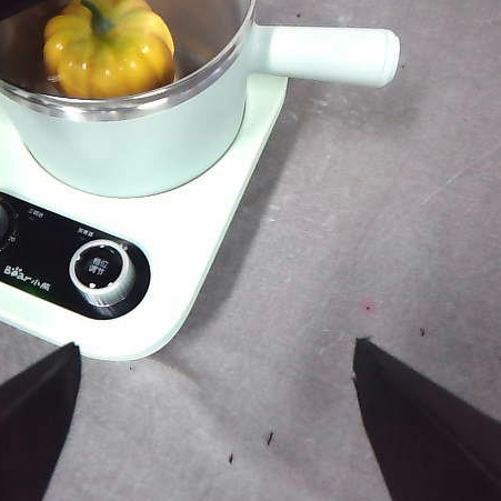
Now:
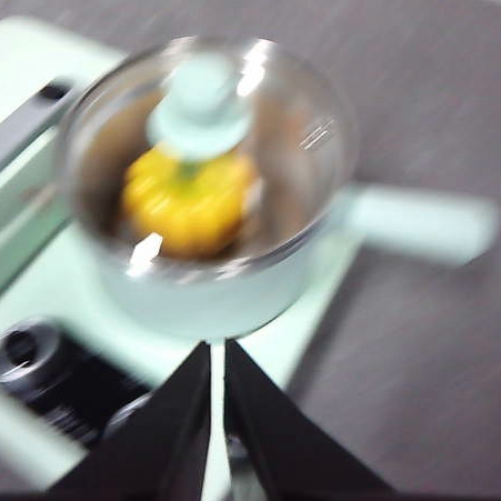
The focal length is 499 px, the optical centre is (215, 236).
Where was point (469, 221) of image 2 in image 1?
[380, 43]
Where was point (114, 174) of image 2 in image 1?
[32, 39]
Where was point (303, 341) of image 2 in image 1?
[238, 184]
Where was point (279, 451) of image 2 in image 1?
on the gripper
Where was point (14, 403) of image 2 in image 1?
out of view
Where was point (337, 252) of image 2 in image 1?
[265, 101]
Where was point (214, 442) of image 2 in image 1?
[161, 278]
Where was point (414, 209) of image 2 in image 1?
[329, 37]
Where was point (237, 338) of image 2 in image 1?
[175, 188]
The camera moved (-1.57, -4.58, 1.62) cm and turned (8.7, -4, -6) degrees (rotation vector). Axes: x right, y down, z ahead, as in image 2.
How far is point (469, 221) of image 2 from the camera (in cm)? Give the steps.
In image 1: (380, 43)
Lens distortion: small
With the camera's turn undone = (380, 43) rotated by (-8.7, 4, 6) degrees = (427, 141)
Parallax in y = 141 - 221 = -80 px
Pixels from centre = 141 - 236 = -95 px
Depth = (focal length * move down - pixels from centre * move ahead) / parallax = (499 * (-4.58) - (-95) * 1.62) / (-80) = (-2285.42 - (-153.9)) / (-80) = -2131.52 / (-80) = 26.6 cm
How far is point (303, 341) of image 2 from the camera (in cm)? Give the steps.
In image 1: (238, 184)
Lens distortion: small
With the camera's turn undone = (238, 184) rotated by (-8.7, 4, 6) degrees = (274, 264)
Parallax in y = 264 - 341 = -77 px
Pixels from centre = 264 - 236 = 28 px
Depth = (focal length * move down - pixels from centre * move ahead) / parallax = (499 * (-4.58) - 28 * 1.62) / (-77) = (-2285.42 - 45.36) / (-77) = -2330.78 / (-77) = 30.3 cm
